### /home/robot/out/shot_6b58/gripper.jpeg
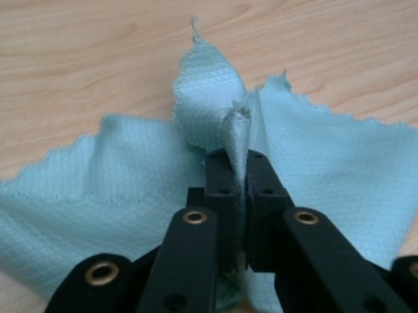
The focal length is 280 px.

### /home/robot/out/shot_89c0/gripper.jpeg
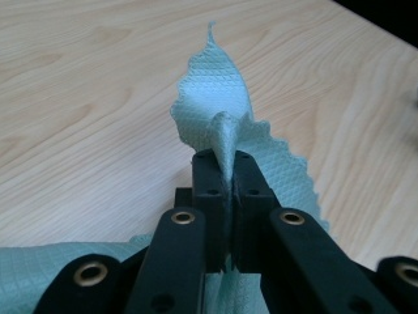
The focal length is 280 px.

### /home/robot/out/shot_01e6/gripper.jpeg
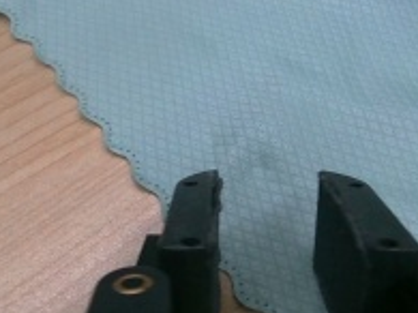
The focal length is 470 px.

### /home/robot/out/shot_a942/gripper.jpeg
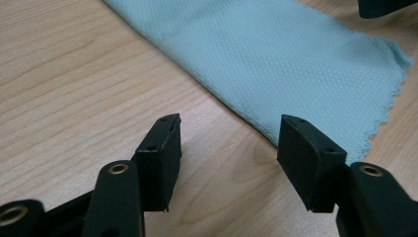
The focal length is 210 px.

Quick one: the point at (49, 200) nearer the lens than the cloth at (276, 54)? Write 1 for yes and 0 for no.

1

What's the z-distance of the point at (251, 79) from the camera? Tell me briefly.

13.7 cm or so.

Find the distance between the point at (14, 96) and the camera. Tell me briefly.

Maybe 12.0 cm.

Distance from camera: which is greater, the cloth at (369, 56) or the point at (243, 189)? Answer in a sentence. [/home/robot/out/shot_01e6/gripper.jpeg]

The cloth at (369, 56) is further away.

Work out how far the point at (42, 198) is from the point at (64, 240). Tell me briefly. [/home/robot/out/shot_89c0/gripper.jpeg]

Approximately 2.7 cm.

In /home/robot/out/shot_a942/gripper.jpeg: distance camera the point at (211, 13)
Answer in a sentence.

It's about 16.5 cm away.

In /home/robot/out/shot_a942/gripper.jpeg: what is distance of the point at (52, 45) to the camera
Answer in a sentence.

I'd estimate 14.1 cm.

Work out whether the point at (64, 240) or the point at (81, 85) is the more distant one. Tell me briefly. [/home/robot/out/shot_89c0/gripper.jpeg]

The point at (81, 85), by depth.

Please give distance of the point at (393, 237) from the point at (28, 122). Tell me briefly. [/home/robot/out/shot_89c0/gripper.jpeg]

Roughly 23.8 cm.

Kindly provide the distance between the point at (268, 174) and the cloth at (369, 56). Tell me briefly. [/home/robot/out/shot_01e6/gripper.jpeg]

roughly 5.3 cm

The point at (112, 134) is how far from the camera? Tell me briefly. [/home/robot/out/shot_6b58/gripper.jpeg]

13.1 cm, roughly.

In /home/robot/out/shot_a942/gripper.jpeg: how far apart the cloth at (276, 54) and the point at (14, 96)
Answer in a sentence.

I get 16.3 cm.

